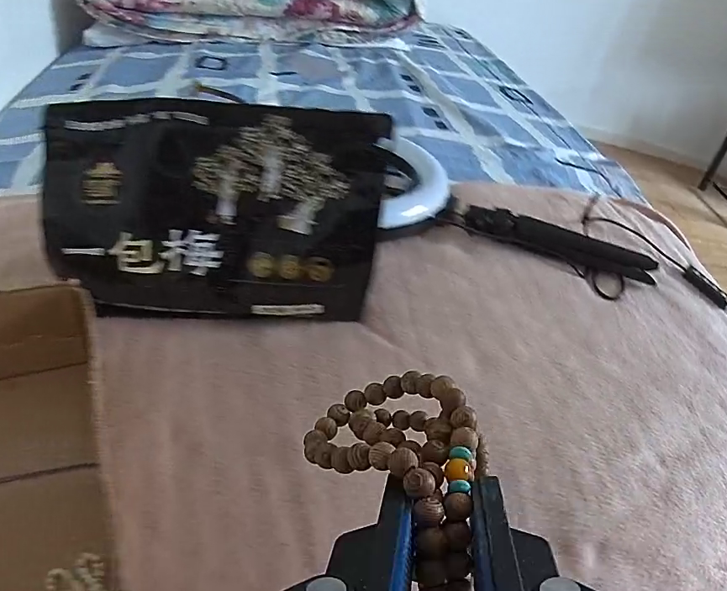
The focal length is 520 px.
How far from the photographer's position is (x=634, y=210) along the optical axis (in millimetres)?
621

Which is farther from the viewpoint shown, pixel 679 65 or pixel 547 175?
pixel 679 65

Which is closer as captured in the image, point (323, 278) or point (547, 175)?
point (323, 278)

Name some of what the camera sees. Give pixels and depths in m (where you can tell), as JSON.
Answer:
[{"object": "black snack bag", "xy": [214, 215], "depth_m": 0.327}, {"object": "bunched wooden bead strand", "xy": [429, 467]}, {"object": "pink blanket", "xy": [521, 366], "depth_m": 0.373}]

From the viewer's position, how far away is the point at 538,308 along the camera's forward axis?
430 mm

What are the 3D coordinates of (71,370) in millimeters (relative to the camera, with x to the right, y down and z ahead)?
(-196, 43, 303)

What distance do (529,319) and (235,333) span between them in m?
0.236

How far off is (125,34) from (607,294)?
3.188ft

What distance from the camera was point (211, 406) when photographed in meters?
0.308

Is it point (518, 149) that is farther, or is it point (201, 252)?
point (518, 149)

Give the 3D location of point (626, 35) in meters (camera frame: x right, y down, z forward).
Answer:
(0.876, -0.954, 1.499)

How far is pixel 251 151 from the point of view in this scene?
0.311 metres

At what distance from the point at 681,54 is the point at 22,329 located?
2.112 meters

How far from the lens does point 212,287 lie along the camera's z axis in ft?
1.130

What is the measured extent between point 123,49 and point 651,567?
1114mm

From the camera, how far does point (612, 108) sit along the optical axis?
5.610ft

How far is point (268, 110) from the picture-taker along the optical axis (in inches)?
11.75

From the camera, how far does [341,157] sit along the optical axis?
32.2 cm
